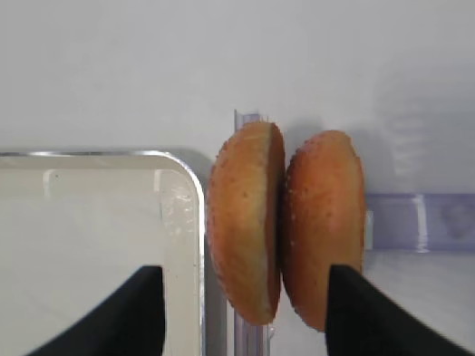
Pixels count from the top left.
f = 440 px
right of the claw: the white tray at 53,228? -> No
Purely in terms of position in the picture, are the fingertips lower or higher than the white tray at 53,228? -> The fingertips are lower in the picture.
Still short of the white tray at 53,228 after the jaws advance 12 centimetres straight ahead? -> Yes
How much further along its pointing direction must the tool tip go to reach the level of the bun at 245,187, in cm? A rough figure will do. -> 5 centimetres from the fingertips.
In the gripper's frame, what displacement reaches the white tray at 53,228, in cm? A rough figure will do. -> It's 13 centimetres left, 6 centimetres down and 17 centimetres forward.
